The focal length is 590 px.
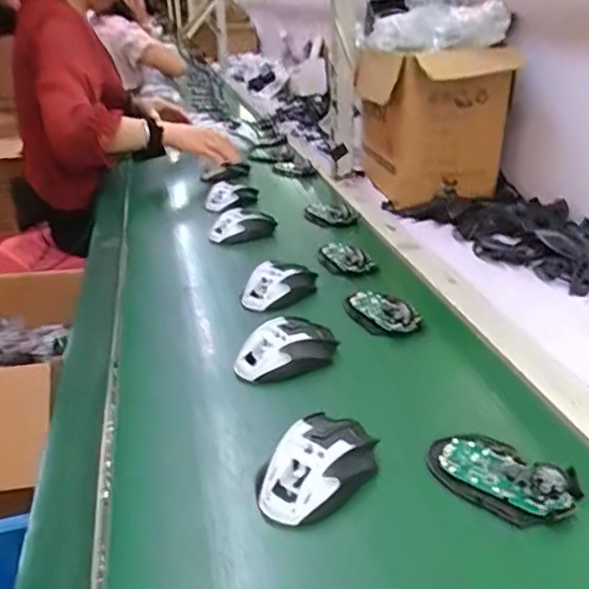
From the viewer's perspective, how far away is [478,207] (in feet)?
3.387

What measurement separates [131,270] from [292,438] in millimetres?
489

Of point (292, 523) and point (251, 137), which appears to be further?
point (251, 137)

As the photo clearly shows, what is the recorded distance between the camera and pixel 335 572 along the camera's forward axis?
57.2cm

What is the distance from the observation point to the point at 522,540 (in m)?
0.579

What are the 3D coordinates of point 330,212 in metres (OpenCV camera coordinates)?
(0.062, -0.142, 1.019)

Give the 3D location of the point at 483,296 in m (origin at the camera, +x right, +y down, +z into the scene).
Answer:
(0.242, 0.003, 0.759)

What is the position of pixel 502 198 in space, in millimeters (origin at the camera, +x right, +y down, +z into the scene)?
(381, -175, 1086)

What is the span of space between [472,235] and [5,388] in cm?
77.1

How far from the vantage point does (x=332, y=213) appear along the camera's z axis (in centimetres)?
101.7

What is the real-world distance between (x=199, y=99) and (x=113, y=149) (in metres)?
1.194

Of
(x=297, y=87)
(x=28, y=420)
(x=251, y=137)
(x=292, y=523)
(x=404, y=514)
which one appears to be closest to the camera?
(x=292, y=523)

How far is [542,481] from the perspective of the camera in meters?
0.450

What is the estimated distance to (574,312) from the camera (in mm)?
723

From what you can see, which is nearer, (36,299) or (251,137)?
(36,299)

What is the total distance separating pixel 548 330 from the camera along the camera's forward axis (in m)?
0.678

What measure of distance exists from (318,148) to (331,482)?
50.15 inches

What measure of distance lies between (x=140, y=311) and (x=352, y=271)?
309mm

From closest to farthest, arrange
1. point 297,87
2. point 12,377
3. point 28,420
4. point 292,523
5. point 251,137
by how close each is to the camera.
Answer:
point 292,523
point 12,377
point 28,420
point 251,137
point 297,87

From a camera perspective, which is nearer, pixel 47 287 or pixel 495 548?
pixel 495 548

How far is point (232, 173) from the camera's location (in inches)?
50.07

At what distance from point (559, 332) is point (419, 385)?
225mm

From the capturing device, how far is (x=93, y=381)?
1.898 ft
